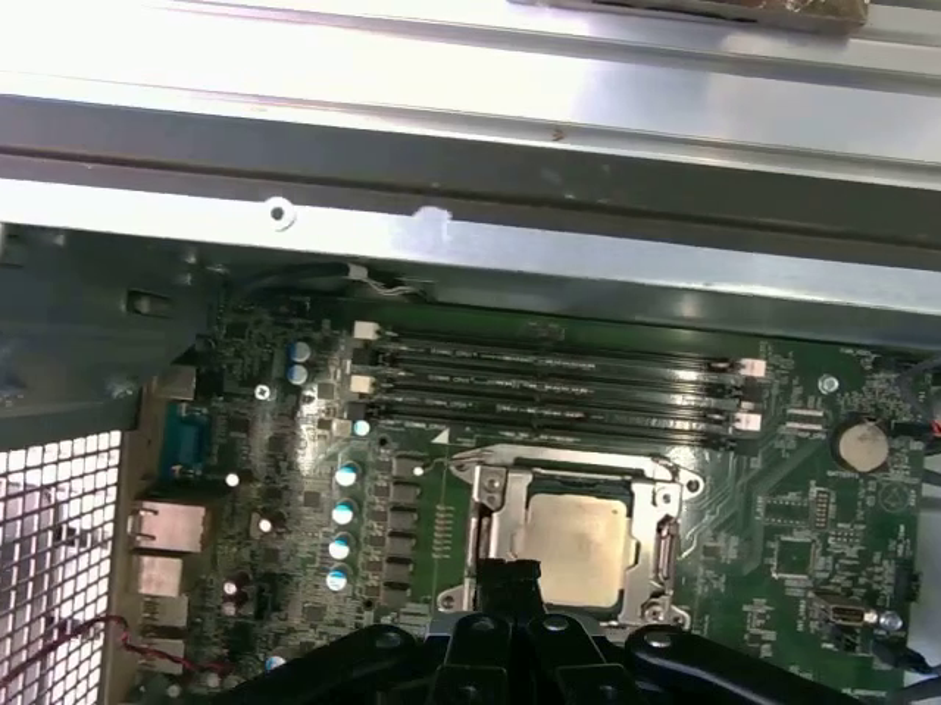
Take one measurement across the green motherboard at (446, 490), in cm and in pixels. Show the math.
Physical size ≈ 30.3 cm
Endpoints: (163, 482), (917, 504)
Apparent size = √((917 - 163)² + (504 - 482)²) = 754 px
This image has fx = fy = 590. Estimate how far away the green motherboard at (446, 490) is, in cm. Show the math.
Distance = focal length · physical size / apparent size = 590 · 30.3 / 754 = 23.7 cm
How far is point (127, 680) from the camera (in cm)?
20.9
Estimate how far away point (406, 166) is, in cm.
8.5
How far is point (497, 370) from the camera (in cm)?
23.4
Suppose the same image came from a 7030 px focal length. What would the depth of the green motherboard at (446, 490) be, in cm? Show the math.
Distance = focal length · physical size / apparent size = 7030 · 30.3 / 754 = 282.5 cm
